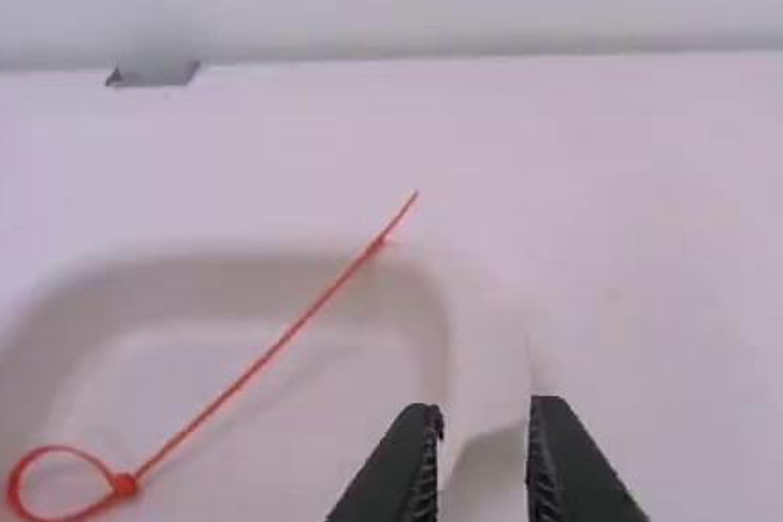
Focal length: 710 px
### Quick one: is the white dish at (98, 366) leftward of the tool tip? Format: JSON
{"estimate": true}

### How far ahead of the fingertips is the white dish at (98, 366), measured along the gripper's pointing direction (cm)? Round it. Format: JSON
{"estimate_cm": 17}

